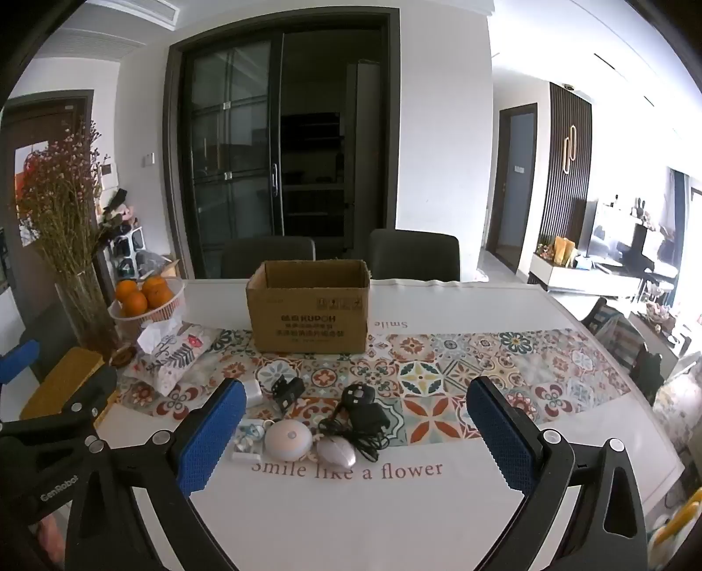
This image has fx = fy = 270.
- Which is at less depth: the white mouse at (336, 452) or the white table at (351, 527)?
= white table
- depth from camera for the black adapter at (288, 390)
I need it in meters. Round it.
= 0.43
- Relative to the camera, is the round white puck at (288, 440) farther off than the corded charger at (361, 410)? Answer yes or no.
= No
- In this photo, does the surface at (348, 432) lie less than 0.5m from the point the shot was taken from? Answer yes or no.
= Yes
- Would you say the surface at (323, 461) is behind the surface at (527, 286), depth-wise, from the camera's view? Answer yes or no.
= No
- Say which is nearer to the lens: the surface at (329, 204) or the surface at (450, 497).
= surface at (450, 497)
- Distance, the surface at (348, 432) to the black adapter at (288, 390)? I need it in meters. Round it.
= 0.13
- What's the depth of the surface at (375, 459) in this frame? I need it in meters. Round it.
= 0.34
